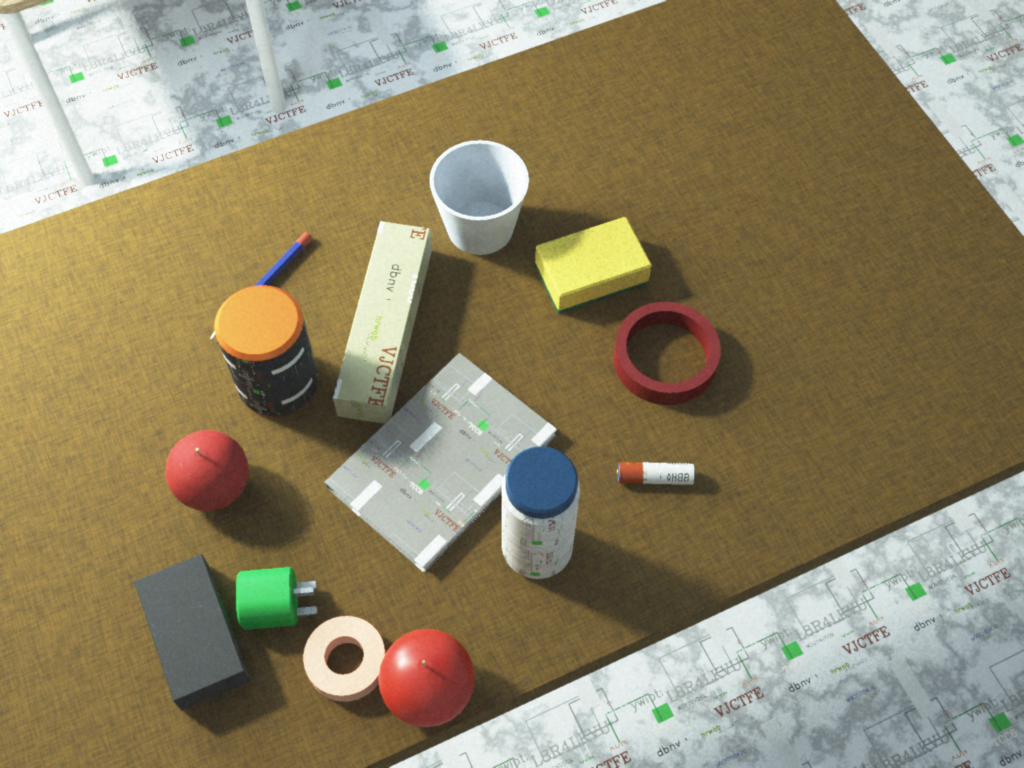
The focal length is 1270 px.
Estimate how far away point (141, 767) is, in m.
1.001
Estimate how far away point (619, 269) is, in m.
1.185
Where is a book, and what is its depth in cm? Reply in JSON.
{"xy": [438, 461], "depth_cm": 111.4}
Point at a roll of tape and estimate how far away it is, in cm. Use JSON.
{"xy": [673, 318], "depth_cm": 118.5}
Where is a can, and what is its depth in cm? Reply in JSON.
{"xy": [267, 350], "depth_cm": 105.4}
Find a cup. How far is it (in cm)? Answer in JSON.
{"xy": [479, 193], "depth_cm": 125.0}
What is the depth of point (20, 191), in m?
2.336
